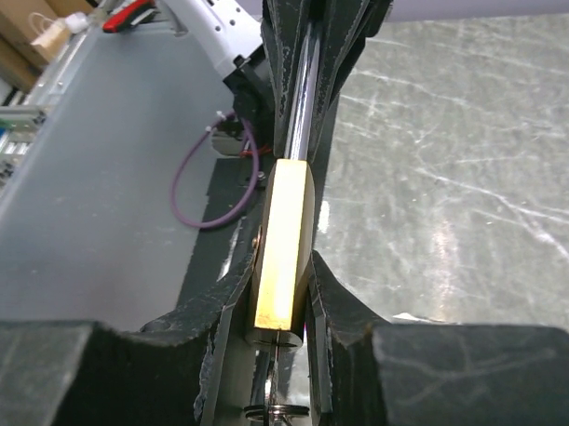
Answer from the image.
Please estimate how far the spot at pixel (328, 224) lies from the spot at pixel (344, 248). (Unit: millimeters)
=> approx 40 mm
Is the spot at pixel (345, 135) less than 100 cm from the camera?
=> Yes
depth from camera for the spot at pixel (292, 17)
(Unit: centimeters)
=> Roughly 13.7 cm.
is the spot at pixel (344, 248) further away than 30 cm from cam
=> Yes
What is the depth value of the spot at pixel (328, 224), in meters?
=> I'd say 0.469 m.
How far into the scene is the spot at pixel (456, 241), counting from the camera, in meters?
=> Around 0.422 m.
